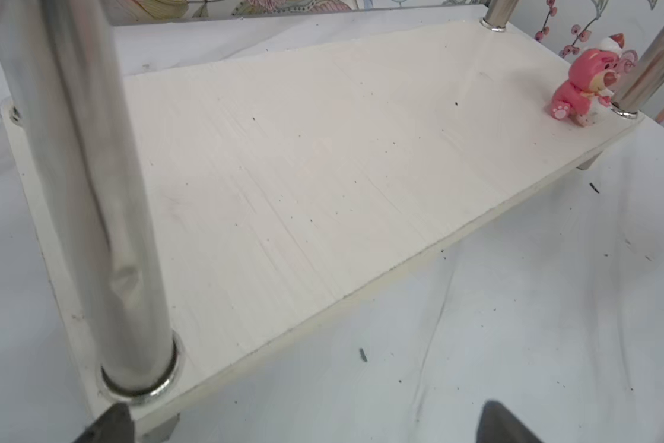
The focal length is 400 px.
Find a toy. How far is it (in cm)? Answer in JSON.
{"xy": [591, 79], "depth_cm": 32.3}
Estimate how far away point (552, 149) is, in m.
0.31
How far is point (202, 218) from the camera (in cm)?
20.5
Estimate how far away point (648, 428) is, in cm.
25.2
